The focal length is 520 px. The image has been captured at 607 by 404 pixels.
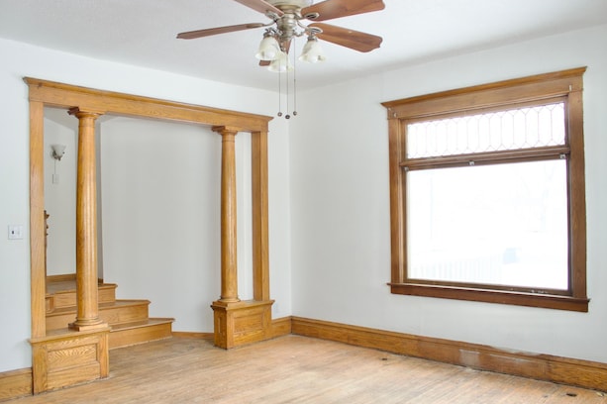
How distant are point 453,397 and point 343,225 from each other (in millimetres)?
2174

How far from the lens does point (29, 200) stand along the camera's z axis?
4.07 metres

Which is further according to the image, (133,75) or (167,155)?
(167,155)

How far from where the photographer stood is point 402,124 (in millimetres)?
5078

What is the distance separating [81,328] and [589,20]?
455cm

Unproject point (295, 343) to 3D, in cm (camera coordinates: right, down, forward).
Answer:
(-8, 148, 549)

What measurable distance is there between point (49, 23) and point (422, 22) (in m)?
2.63

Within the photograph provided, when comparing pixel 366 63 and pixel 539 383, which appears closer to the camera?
pixel 539 383

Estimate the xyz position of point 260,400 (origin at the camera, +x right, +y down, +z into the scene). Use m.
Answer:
(-0.31, 1.44, 3.80)

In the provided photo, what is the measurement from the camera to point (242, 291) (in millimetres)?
5744

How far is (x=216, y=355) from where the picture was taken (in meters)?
5.02

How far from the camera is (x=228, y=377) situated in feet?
14.2

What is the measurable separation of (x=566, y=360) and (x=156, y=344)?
388 centimetres

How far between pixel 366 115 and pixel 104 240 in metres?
3.44

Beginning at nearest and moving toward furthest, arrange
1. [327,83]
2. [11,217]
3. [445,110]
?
[11,217]
[445,110]
[327,83]

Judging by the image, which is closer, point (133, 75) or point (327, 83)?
point (133, 75)

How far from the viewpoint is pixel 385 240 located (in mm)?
5153

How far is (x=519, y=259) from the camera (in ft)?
14.2

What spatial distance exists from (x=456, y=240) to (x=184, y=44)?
288cm

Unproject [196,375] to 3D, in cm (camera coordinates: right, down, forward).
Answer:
(-90, 146, 441)

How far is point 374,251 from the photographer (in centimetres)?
523

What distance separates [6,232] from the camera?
3.96 m

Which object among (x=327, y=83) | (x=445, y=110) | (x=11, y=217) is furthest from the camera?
(x=327, y=83)
